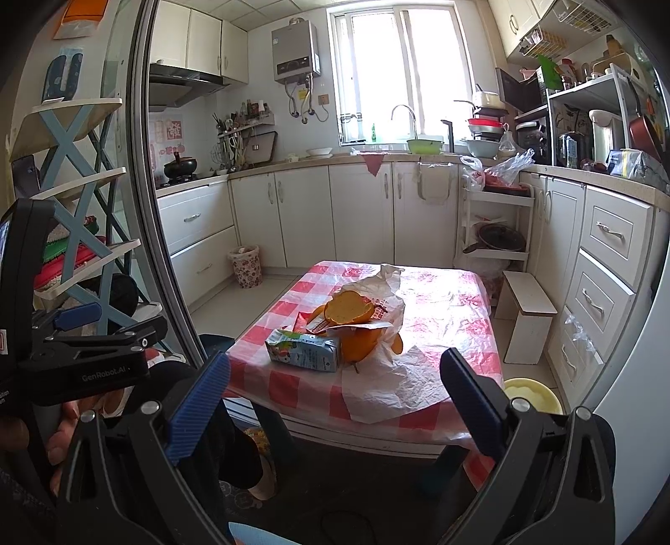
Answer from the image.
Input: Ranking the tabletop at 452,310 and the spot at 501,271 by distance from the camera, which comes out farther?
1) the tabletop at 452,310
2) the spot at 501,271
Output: 2
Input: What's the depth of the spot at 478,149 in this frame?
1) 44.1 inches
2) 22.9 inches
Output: 1
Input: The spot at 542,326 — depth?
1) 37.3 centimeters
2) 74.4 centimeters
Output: 2
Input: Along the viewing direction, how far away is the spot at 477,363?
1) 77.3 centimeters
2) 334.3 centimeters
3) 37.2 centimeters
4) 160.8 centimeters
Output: 3
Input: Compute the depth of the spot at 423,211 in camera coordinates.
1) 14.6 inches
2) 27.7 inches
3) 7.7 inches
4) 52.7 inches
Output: 4
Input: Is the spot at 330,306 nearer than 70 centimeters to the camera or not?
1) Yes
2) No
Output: 1
